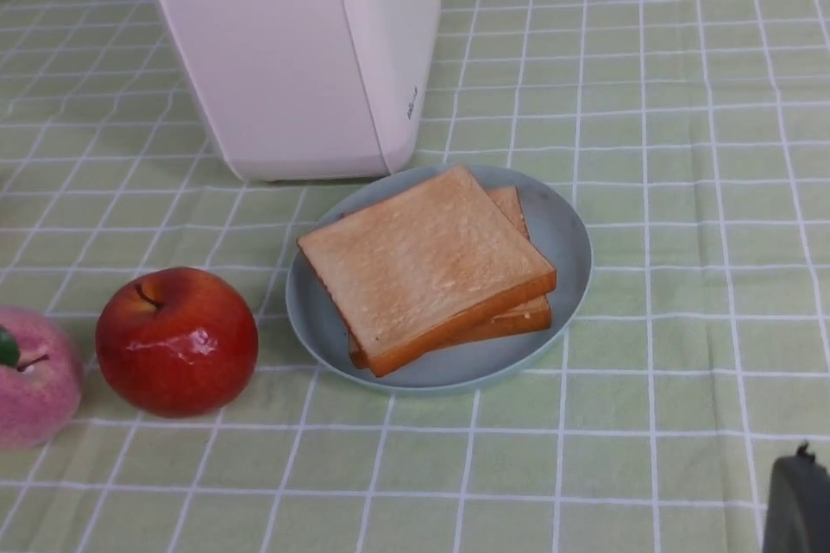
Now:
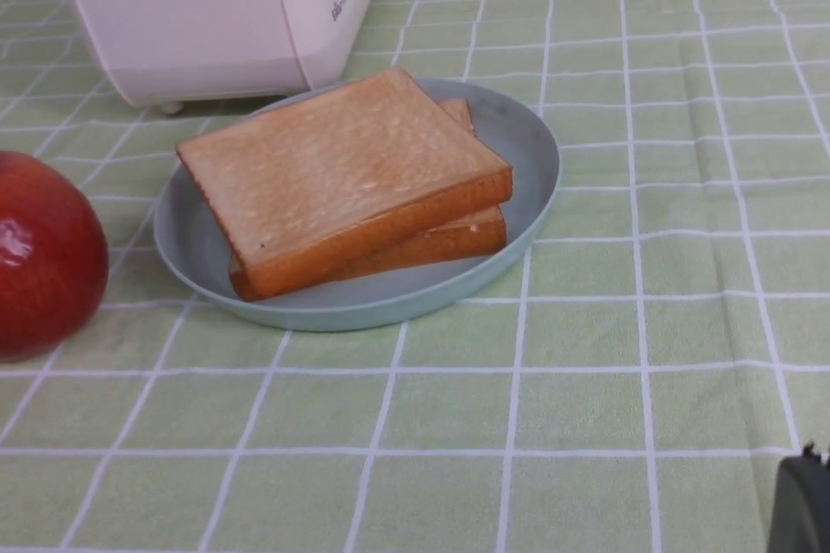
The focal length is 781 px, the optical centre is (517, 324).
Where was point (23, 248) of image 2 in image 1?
[211, 351]
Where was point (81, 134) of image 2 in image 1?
[201, 200]
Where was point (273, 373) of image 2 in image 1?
[386, 430]
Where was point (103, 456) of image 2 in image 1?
[275, 495]
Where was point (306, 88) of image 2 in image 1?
[387, 173]
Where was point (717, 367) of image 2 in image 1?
[705, 434]
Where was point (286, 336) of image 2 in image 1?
[391, 398]
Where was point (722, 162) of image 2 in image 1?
[718, 247]
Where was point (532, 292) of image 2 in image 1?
[571, 364]
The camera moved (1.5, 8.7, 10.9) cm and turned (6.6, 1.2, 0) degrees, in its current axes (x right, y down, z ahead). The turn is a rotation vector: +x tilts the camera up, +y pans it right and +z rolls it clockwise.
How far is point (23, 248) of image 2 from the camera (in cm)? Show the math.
In image 1: (211, 351)
Lens distortion: small
Corrected for the turn = (211, 351) rotated by (-6.6, -1.2, 0) degrees = (189, 442)
Disparity in y = 442 - 248 = 194 px
Pixels from centre = 442 - 324 = 118 px
Depth = (focal length · move down - pixels from centre · move ahead) / disparity = (781 · 8.7 - 118 · 10.9) / 194 = (6794.7 - 1286.2) / 194 = 5508.5 / 194 = 28.4 cm
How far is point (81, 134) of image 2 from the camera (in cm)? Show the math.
In image 1: (201, 200)
Lens distortion: small
Corrected for the turn = (201, 200) rotated by (-6.6, -1.2, 0) degrees = (186, 290)
Disparity in y = 290 - 134 = 156 px
Pixels from centre = 290 - 324 = -34 px
Depth = (focal length · move down - pixels from centre · move ahead) / disparity = (781 · 8.7 - (-34) · 10.9) / 156 = (6794.7 - (-370.6)) / 156 = 7165.3 / 156 = 45.9 cm
